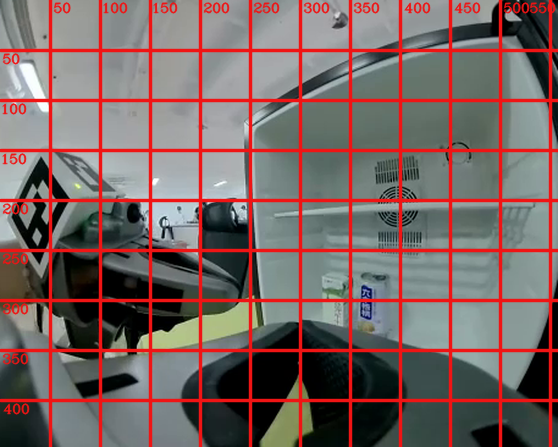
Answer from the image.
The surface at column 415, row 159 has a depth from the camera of 29 cm.
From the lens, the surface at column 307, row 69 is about 232 cm away.
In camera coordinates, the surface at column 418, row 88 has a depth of 16 cm.
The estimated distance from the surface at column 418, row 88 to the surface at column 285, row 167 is 26 cm.
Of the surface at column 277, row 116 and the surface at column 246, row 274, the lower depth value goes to the surface at column 277, row 116.
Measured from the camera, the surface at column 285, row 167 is 36 cm away.
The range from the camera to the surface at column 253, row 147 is 31 cm.
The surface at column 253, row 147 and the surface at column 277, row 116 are 7 cm apart.
